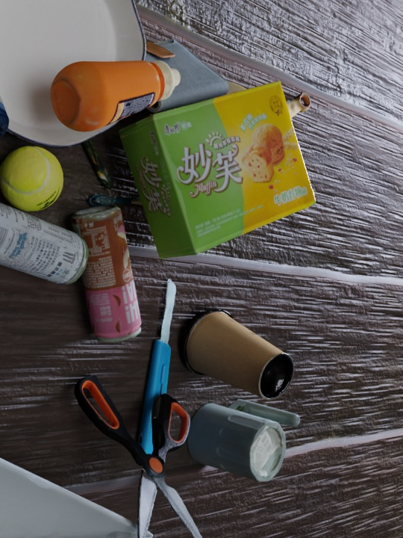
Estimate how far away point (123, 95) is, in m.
0.655
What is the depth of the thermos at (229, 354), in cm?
87.5
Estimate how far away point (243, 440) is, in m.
0.877
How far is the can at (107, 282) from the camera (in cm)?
77.1
